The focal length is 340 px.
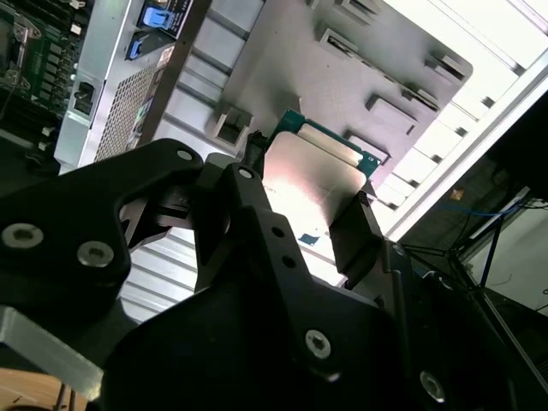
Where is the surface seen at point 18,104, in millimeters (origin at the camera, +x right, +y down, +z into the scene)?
(-263, -102, 347)

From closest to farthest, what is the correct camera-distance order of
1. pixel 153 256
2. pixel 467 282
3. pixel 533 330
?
pixel 153 256 → pixel 467 282 → pixel 533 330

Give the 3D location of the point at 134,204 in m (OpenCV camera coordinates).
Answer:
(-0.037, 0.000, 0.090)

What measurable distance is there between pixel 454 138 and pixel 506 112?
58mm

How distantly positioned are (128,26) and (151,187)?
14.4cm

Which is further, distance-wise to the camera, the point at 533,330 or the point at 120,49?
the point at 533,330

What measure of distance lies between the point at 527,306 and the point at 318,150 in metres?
1.88

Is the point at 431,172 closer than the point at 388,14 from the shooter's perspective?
No

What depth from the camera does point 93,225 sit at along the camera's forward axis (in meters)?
0.07

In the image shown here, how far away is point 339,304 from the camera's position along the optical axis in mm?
85

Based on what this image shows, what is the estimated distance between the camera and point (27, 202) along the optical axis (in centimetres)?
7.0

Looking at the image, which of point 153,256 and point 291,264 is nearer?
point 291,264

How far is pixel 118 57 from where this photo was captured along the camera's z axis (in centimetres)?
19.9

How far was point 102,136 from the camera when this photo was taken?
244mm

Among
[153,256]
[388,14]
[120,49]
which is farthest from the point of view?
[153,256]

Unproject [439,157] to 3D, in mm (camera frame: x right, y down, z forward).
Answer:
(202, -54, 407)

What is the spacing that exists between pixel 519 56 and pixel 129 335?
0.44 m

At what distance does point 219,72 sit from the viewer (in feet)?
1.15

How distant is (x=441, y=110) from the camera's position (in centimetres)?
36.9

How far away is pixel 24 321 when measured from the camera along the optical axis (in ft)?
0.19

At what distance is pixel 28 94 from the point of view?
0.34 m

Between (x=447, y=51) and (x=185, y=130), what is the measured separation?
0.29 meters

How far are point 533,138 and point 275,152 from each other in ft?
4.01
